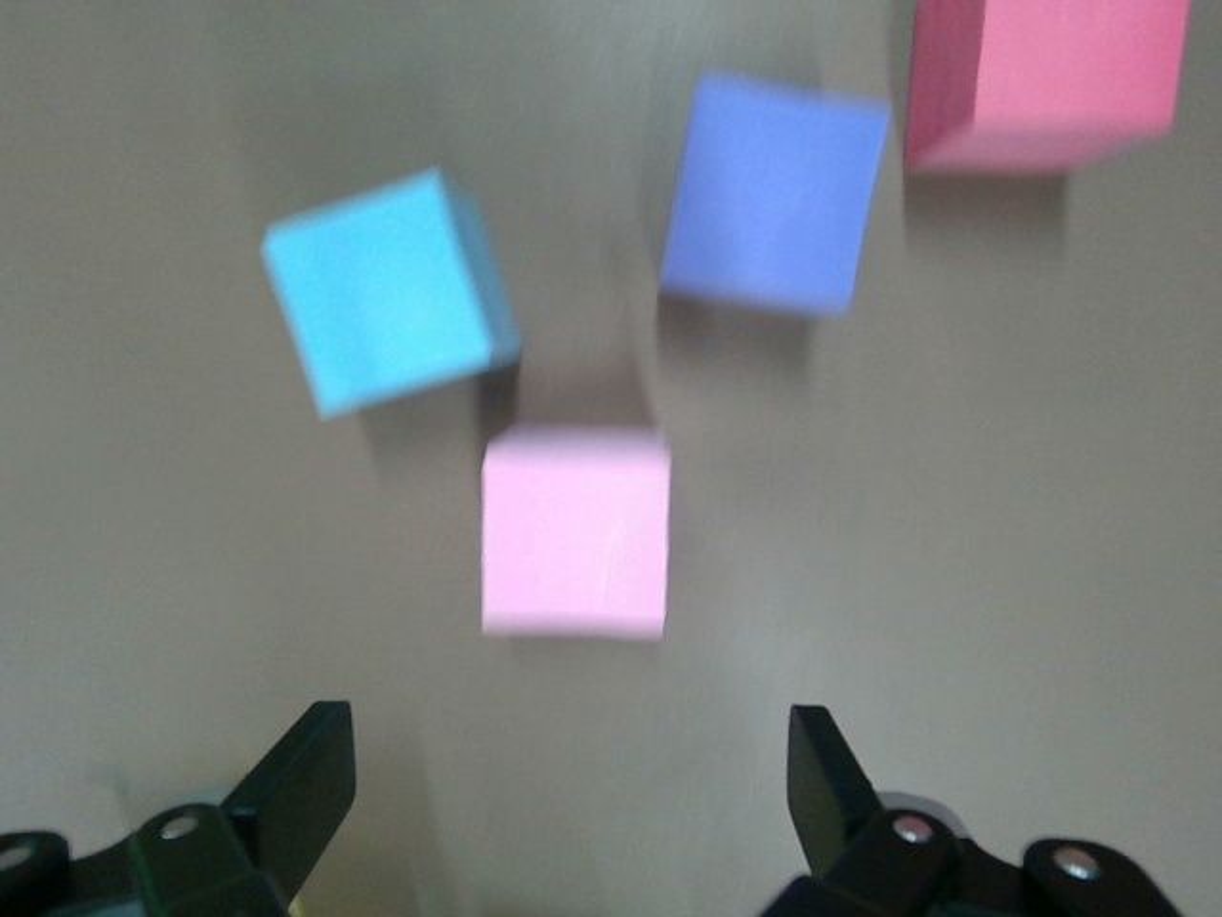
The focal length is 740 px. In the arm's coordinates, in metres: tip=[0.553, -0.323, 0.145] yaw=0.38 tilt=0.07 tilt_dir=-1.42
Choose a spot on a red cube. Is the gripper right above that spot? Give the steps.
Red cube: at (1041, 75)
Going straight down, the gripper lands at: (591, 606)
Gap right in the image ≈ 0.140 m
Gap up in the image ≈ 0.166 m
Image right, in the arm's axes = (cos(yaw), sin(yaw)) = (cos(0.38), sin(0.38)) = (0.929, 0.371)
Image up, in the arm's axes = (-sin(yaw), cos(yaw)) = (-0.371, 0.929)
Move = gap right × image right + gap up × image up = 0.140 × (0.929, 0.371) + 0.166 × (-0.371, 0.929) = (0.068, 0.206) m
Goal = tip + move = (0.553, -0.323) + (0.068, 0.206) = (0.621, -0.117) m
Length of the move = √(0.068² + 0.206²) = 0.217 m
Lined up (within 0.02 m)? 0.217 ≥ 0.02, so no
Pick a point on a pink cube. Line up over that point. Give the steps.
Pink cube: at (571, 532)
Going straight down, the gripper lands at: (591, 606)
Gap right in the image ≈ -0.006 m
Gap up in the image ≈ 0.026 m
Image right, in the arm's axes = (cos(yaw), sin(yaw)) = (cos(0.38), sin(0.38)) = (0.929, 0.371)
Image up, in the arm's axes = (-sin(yaw), cos(yaw)) = (-0.371, 0.929)
Move = gap right × image right + gap up × image up = -0.006 × (0.929, 0.371) + 0.026 × (-0.371, 0.929) = (-0.015, 0.022) m
Goal = tip + move = (0.553, -0.323) + (-0.015, 0.022) = (0.538, -0.301) m
Length of the move = √((-0.015)² + 0.022²) = 0.027 m
Lined up to begin with (within 0.02 m)? 0.027 ≥ 0.02, so no
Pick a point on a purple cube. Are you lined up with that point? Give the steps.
Purple cube: at (776, 193)
Going straight down, the gripper lands at: (591, 606)
Gap right in the image ≈ 0.061 m
Gap up in the image ≈ 0.133 m
Image right, in the arm's axes = (cos(yaw), sin(yaw)) = (cos(0.38), sin(0.38)) = (0.929, 0.371)
Image up, in the arm's axes = (-sin(yaw), cos(yaw)) = (-0.371, 0.929)
Move = gap right × image right + gap up × image up = 0.061 × (0.929, 0.371) + 0.133 × (-0.371, 0.929) = (0.007, 0.146) m
Goal = tip + move = (0.553, -0.323) + (0.007, 0.146) = (0.560, -0.177) m
Length of the move = √(0.007² + 0.146²) = 0.146 m
Lined up (within 0.02 m)? 0.146 ≥ 0.02, so no
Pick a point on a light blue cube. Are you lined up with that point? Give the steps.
Light blue cube: at (388, 287)
Going straight down, the gripper lands at: (591, 606)
Gap right in the image ≈ -0.062 m
Gap up in the image ≈ 0.107 m
Image right, in the arm's axes = (cos(yaw), sin(yaw)) = (cos(0.38), sin(0.38)) = (0.929, 0.371)
Image up, in the arm's axes = (-sin(yaw), cos(yaw)) = (-0.371, 0.929)
Move = gap right × image right + gap up × image up = -0.062 × (0.929, 0.371) + 0.107 × (-0.371, 0.929) = (-0.097, 0.076) m
Goal = tip + move = (0.553, -0.323) + (-0.097, 0.076) = (0.456, -0.247) m
Length of the move = √((-0.097)² + 0.076²) = 0.123 m
Lined up (within 0.02 m)? 0.123 ≥ 0.02, so no
